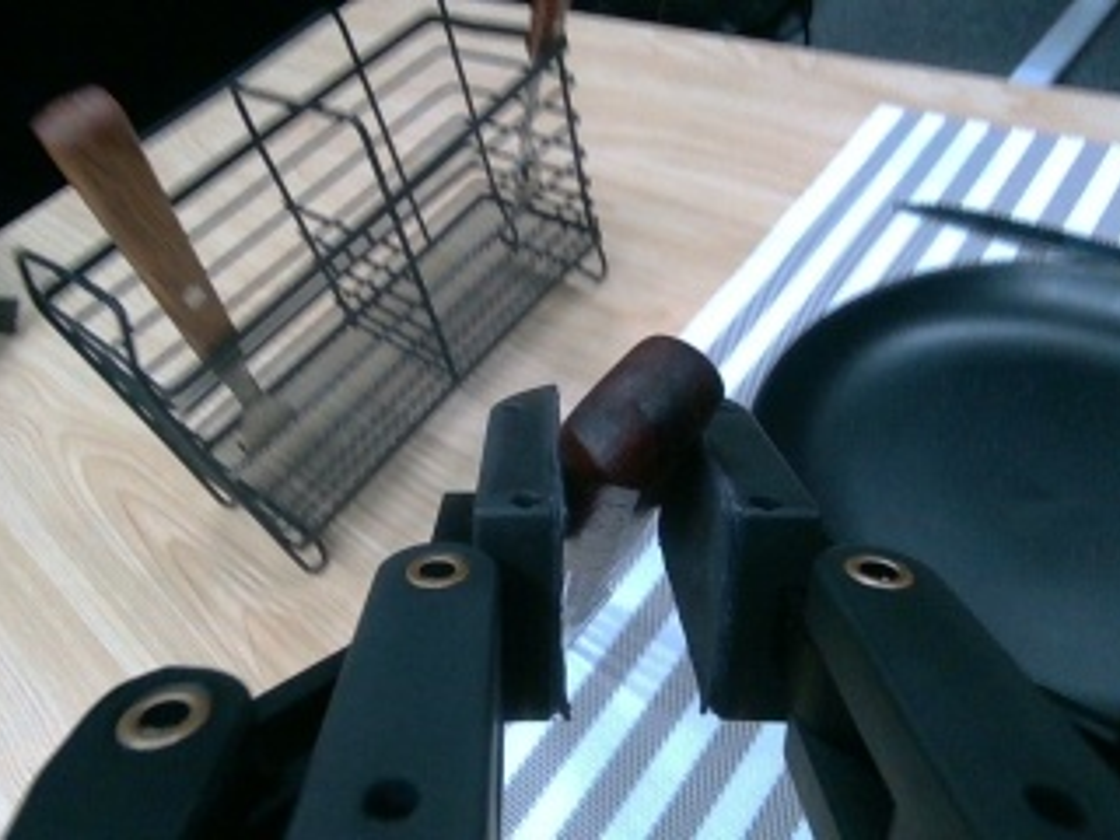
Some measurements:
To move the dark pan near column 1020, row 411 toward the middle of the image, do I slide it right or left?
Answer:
Left.
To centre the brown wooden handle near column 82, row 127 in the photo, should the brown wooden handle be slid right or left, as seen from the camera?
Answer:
Right.
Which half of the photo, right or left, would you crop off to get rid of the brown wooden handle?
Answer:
Left.
